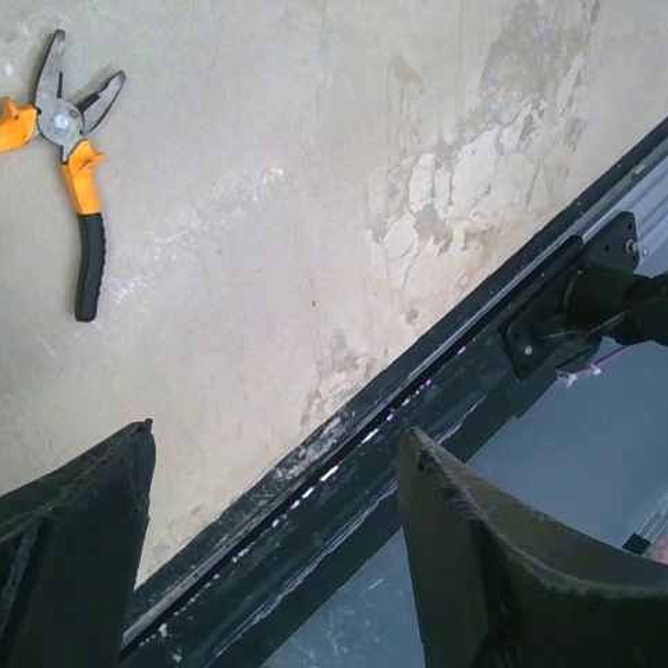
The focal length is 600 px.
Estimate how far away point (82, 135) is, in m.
0.299
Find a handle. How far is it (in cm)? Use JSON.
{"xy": [92, 265], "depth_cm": 31.7}
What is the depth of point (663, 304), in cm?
47.3
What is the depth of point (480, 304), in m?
0.525
